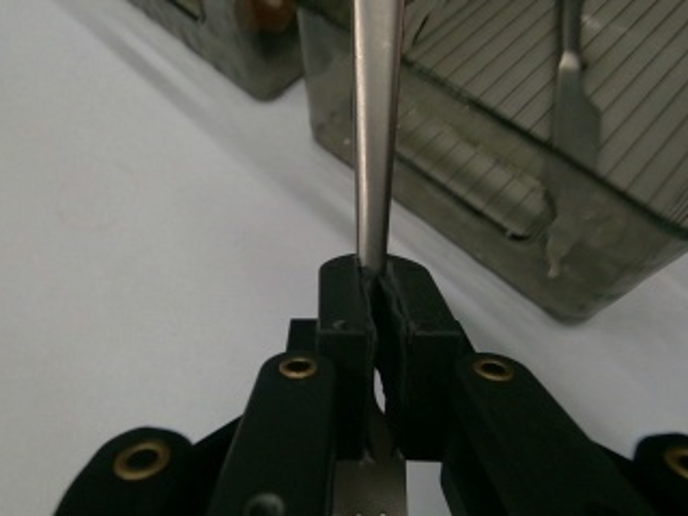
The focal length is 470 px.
Give the 3D distance separating the handle at (x=373, y=130) and the point at (x=428, y=454). Tell me briefly.

Just about 2.2 inches.

i need the depth for the handle at (x=373, y=130)
Tell me briefly.

About 3.4 inches.

Is the point at (x=364, y=50) nearer to the point the photo was taken from than the point at (x=48, y=373)?

yes

Now find how far the point at (x=291, y=226) is from the point at (x=454, y=342). Tell me briefly.

Straight line: 5.7 inches.

In this image, which is closer: the point at (x=428, y=454) or the point at (x=82, y=179)? Tell me briefly.

The point at (x=428, y=454) is nearer the lens.

The point at (x=291, y=226) is less than 13 inches from camera, true?

yes

What is the true 3D distance from the point at (x=364, y=50) to the point at (x=265, y=46)? Tell me briefly.

Best guess: 5.9 inches.

